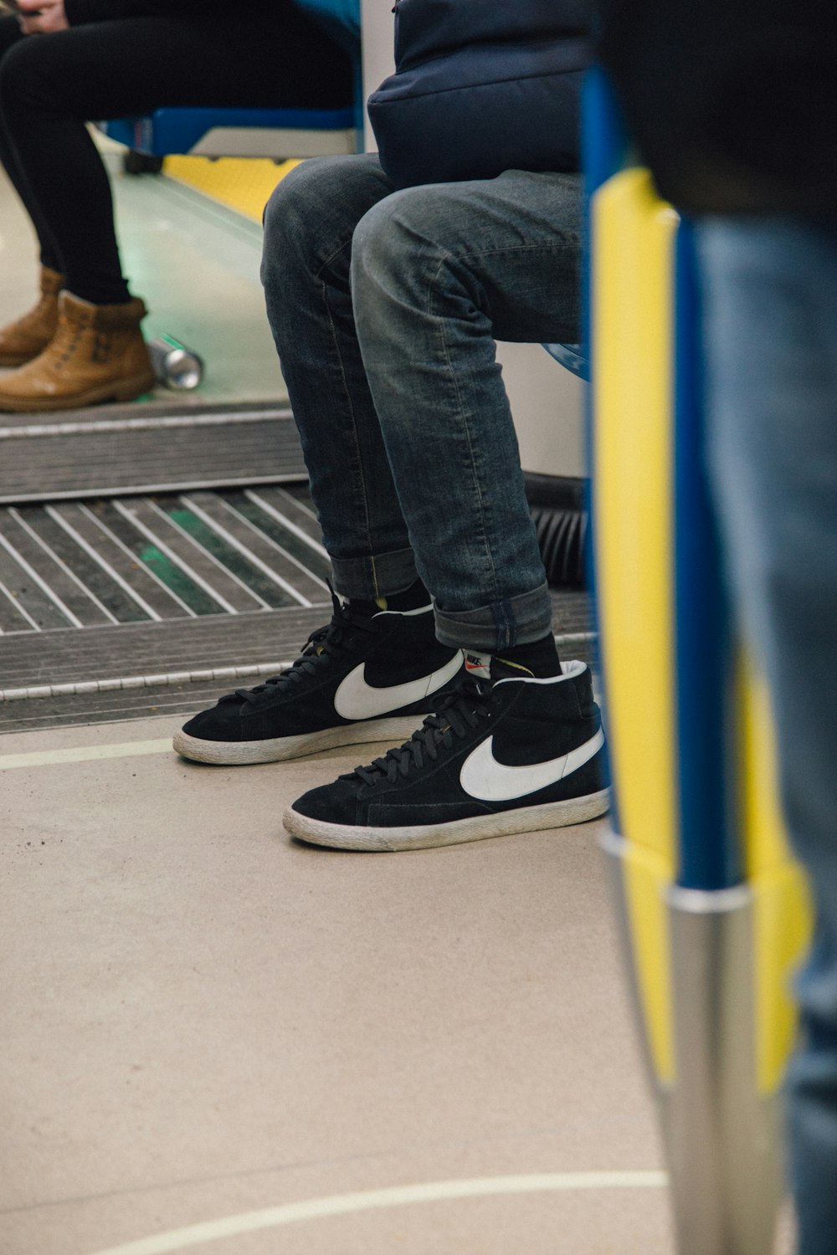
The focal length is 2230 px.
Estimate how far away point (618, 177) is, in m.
1.188
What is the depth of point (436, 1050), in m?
1.648
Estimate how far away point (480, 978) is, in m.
1.739
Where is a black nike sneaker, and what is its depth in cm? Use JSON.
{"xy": [472, 768], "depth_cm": 197.9}
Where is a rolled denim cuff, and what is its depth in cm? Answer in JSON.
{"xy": [497, 622], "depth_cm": 196.7}
